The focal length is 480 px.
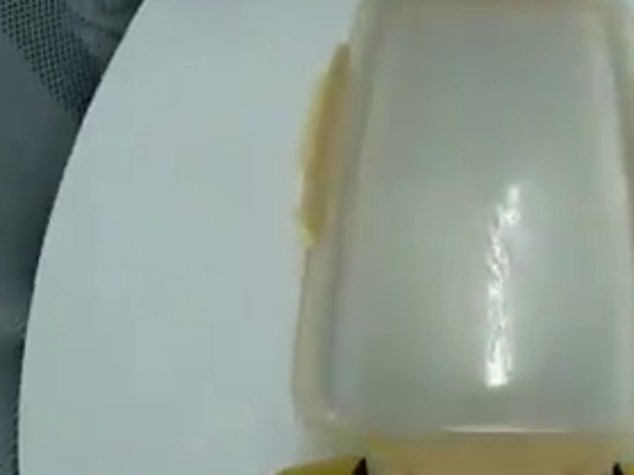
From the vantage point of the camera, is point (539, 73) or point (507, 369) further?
point (539, 73)

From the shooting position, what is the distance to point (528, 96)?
0.145 meters

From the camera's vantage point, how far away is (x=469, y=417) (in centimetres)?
11.7

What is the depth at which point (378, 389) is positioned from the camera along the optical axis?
0.127 meters

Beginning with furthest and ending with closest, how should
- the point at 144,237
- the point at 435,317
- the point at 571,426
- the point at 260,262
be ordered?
the point at 144,237 > the point at 260,262 > the point at 435,317 > the point at 571,426

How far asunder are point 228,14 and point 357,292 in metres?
0.156

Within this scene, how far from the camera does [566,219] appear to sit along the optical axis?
126 mm

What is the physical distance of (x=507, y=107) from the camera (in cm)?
14.6

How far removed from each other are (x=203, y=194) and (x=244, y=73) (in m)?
0.055

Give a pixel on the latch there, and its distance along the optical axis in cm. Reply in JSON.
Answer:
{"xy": [491, 471], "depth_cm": 10.7}

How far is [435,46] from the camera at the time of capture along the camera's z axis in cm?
16.5

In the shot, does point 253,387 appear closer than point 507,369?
No

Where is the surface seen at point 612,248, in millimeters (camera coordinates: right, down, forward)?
(83, 3, 118)

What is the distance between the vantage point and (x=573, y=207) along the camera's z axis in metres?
0.126

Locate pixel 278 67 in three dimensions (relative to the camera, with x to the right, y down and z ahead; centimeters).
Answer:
(-1.9, -6.8, 18.8)

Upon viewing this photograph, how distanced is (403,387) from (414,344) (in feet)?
0.041

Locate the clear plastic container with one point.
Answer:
[496, 226]

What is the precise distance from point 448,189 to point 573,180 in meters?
0.039

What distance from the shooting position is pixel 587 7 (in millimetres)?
153
